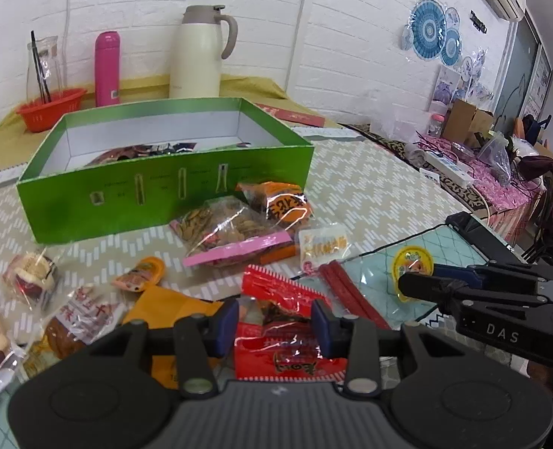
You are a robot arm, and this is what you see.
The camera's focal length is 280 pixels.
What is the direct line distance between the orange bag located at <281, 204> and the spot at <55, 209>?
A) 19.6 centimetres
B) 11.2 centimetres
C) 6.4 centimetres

A

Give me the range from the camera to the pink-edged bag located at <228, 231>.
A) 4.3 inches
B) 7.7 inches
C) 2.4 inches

B

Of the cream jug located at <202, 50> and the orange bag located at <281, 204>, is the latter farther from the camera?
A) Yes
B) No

B

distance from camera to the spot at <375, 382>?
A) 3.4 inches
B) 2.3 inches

B

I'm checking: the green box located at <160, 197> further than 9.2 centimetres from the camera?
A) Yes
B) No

A

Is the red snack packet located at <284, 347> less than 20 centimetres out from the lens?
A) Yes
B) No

A

